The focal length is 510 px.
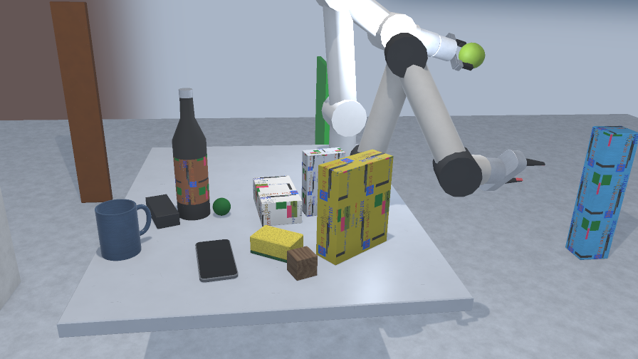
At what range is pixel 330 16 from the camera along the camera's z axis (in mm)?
1322

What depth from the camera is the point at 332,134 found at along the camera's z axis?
145.1 cm

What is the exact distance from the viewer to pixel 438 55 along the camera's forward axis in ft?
4.684

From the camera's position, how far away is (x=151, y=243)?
1.085 meters

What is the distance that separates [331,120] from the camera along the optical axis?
139.7cm

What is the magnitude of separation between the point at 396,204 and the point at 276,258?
0.408 m

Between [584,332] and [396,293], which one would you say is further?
[584,332]

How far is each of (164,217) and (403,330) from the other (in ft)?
4.604

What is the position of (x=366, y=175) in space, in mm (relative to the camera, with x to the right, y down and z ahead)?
(93, -8, 1003)

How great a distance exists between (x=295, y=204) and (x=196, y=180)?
232 mm

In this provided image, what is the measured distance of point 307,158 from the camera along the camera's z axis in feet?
3.849

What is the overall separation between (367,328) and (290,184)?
1.180 metres

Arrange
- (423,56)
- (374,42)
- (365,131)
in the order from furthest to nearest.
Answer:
(374,42) → (365,131) → (423,56)

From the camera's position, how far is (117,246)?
3.293 feet

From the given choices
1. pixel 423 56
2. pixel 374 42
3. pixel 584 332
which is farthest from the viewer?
pixel 584 332

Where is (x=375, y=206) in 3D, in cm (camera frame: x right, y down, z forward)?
(11.7, 5.7, 105.5)

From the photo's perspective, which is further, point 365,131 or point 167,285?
point 365,131

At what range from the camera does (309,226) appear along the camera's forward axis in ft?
3.857

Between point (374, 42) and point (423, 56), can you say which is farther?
point (374, 42)

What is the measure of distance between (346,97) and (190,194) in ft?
1.669

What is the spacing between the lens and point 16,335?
2.111 m

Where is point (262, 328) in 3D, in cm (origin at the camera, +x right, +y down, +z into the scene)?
(-24.4, 64.4, 219.4)

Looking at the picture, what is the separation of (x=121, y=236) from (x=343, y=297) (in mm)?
452
